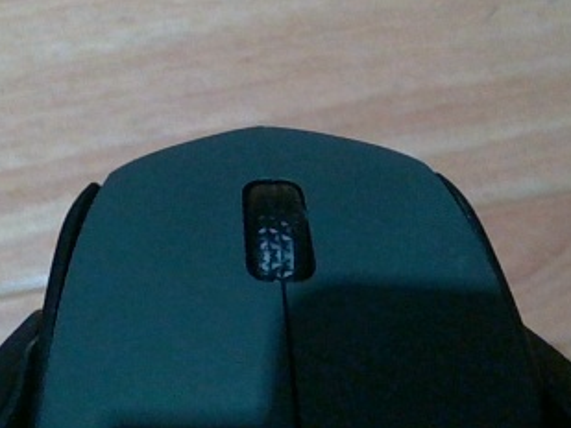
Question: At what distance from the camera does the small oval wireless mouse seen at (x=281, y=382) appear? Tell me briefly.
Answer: Maybe 7.6 cm.

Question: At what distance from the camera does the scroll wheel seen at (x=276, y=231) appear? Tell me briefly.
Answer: Maybe 8.8 cm.

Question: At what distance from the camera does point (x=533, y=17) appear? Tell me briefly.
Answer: Maybe 17.1 cm.

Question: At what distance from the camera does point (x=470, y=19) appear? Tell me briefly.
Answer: Maybe 17.1 cm.

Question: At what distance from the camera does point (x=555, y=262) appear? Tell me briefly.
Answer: Maybe 14.7 cm.

